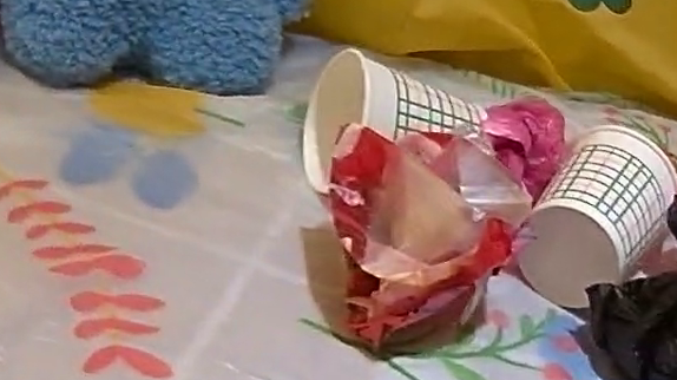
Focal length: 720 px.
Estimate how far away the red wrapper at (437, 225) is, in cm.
26.2
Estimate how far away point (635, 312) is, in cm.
26.0
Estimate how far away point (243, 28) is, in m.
0.40
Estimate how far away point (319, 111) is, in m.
0.36
